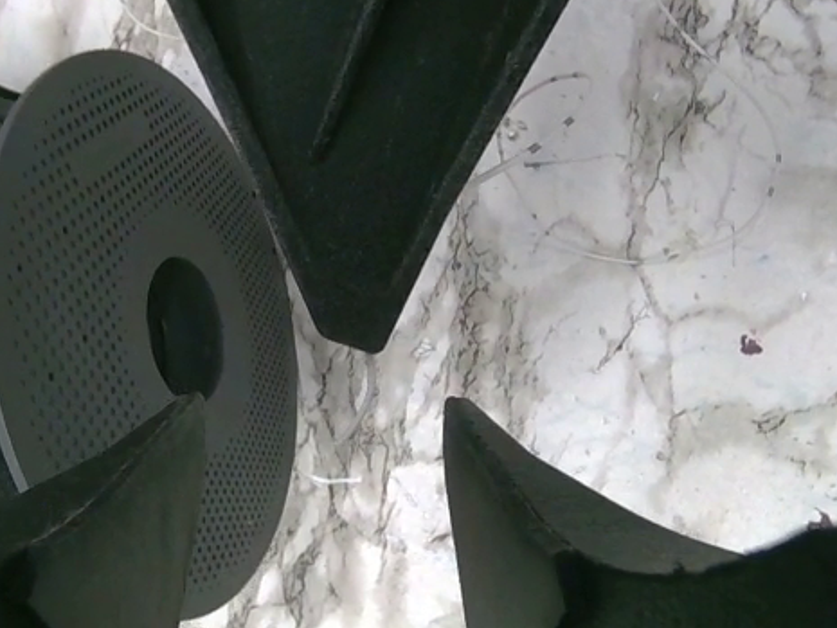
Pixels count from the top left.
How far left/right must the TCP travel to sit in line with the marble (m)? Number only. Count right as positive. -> 0.150
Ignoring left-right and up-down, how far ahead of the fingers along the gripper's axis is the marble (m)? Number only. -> 0.121
